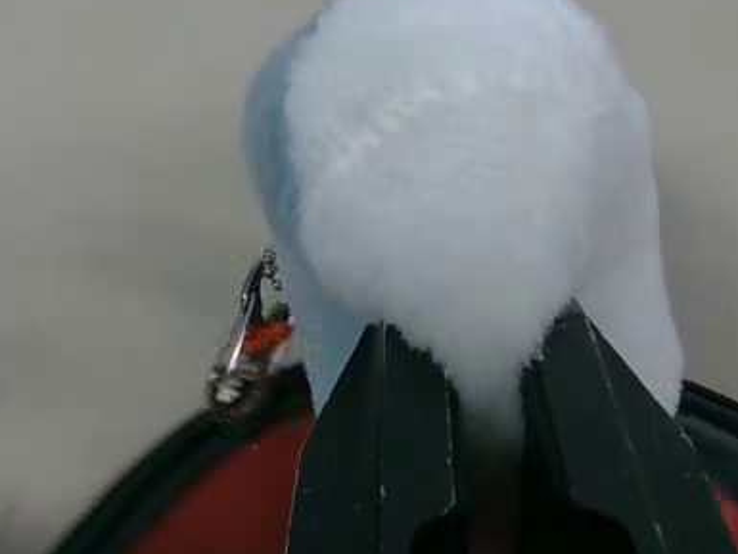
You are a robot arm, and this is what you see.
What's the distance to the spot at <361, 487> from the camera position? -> 6.3 centimetres
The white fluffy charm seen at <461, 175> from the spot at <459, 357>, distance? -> 1.7 centimetres
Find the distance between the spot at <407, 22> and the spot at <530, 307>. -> 3.2 centimetres
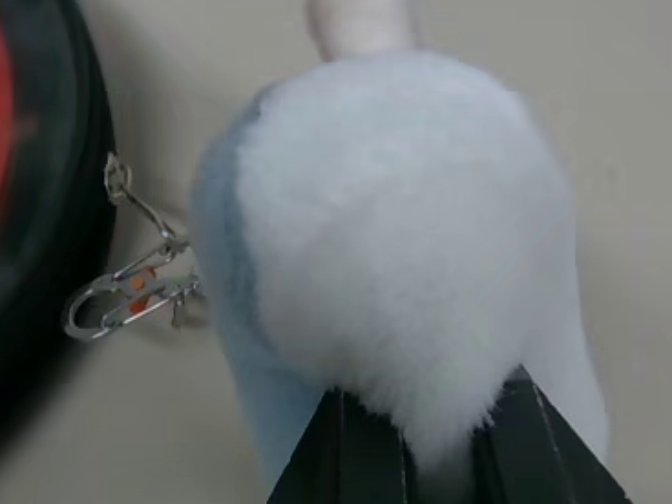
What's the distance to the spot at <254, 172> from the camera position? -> 7.4 centimetres
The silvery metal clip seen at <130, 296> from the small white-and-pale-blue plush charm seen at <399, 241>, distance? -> 11.0 centimetres
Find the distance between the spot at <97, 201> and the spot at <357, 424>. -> 12.2 centimetres
